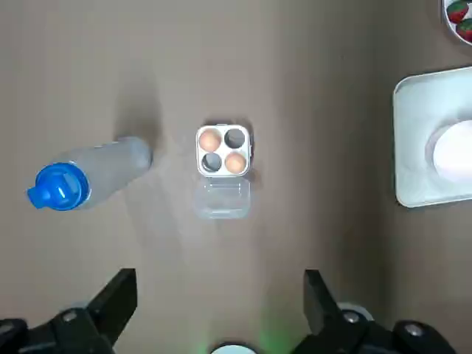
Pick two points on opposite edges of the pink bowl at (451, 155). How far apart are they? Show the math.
Actual span ≈ 11.2 cm
Edge pixels: (452, 125), (452, 181)
Span in the image = 181 - 125 = 56 px
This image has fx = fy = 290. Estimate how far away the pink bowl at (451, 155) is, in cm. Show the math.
Distance from the camera = focal length × actual span / span in the image = 290 × 11.2 / 56 = 58.0 cm
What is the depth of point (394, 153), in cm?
58.7
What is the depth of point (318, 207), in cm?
61.8
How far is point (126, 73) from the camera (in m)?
0.561
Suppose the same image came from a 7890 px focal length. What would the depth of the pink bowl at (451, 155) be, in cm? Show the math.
Distance from the camera = focal length × actual span / span in the image = 7890 × 11.2 / 56 = 1578.0 cm
